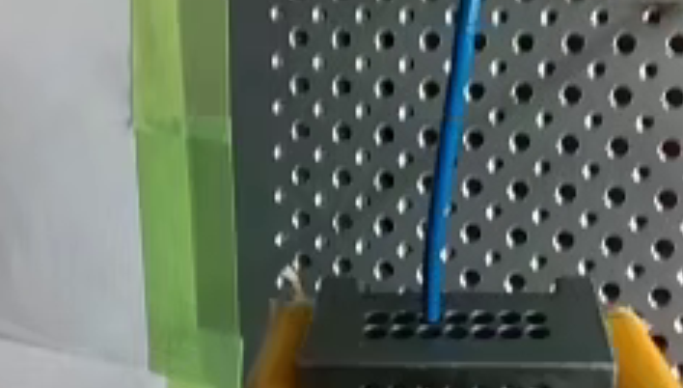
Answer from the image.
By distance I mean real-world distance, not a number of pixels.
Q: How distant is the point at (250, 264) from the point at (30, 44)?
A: I get 15.2cm.
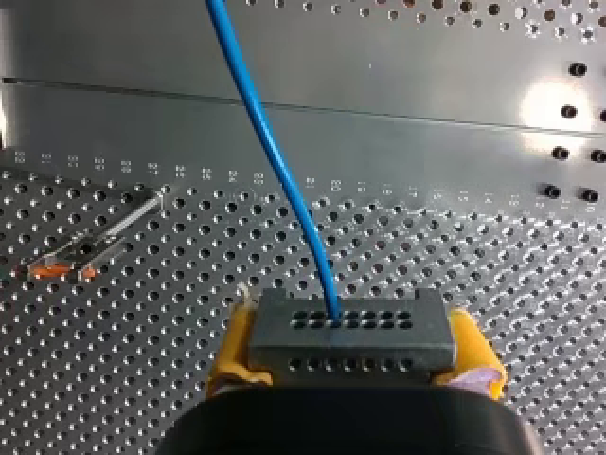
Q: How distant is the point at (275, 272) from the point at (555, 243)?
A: I get 22.6cm.
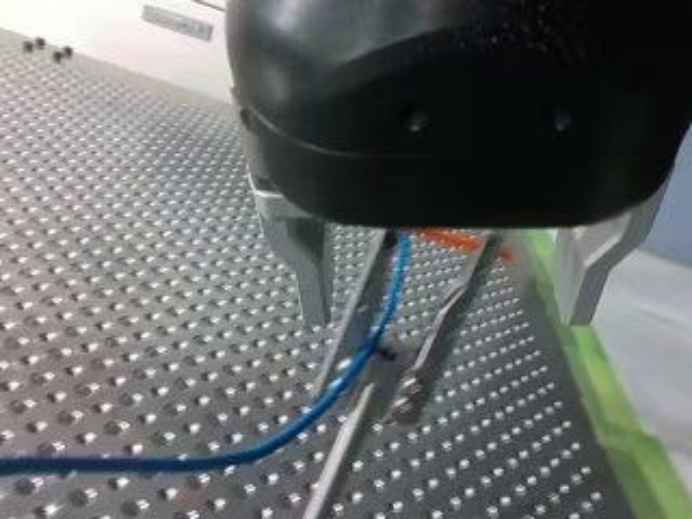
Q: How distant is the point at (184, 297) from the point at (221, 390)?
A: I get 8.8cm.
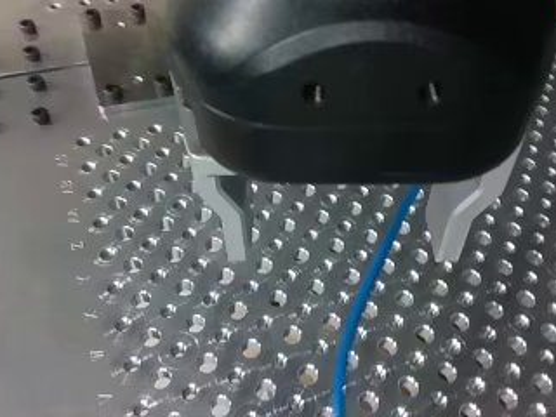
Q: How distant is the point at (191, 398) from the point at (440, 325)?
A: I get 12.1cm.
